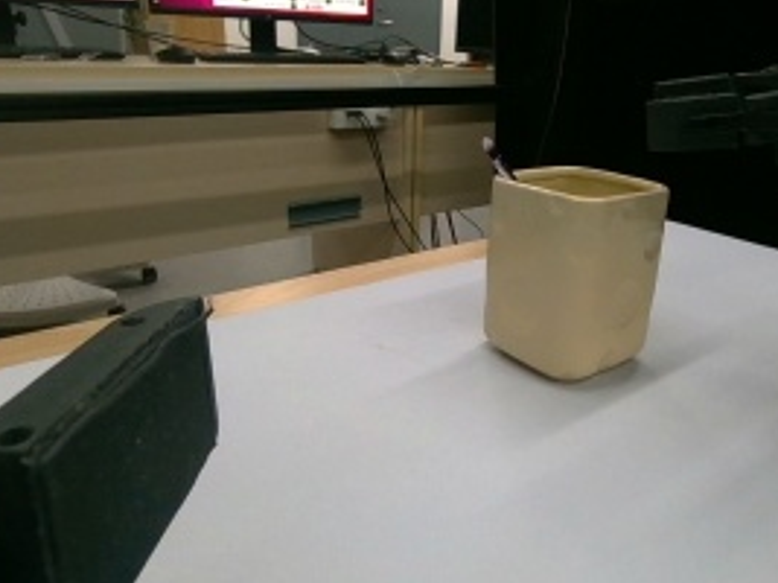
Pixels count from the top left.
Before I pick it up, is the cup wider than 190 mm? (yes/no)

no

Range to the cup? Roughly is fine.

It's about 335 mm away.

